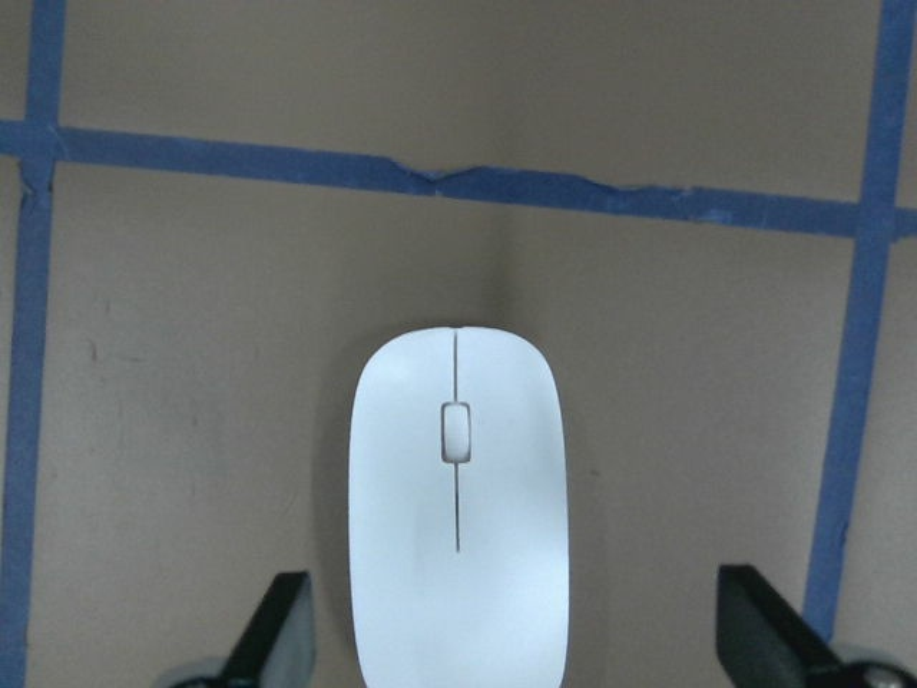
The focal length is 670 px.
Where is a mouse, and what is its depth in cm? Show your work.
Location: (456, 473)
Opposite edges: (348, 507), (566, 507)
Span in pixels = 566 - 348 = 218 px
Actual span: about 5.8 cm
Depth = focal length * actual span / span in pixels = 670 * 5.8 / 218 = 17.8 cm
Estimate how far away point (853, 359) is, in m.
0.19
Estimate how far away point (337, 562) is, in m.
0.20
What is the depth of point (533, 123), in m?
0.19
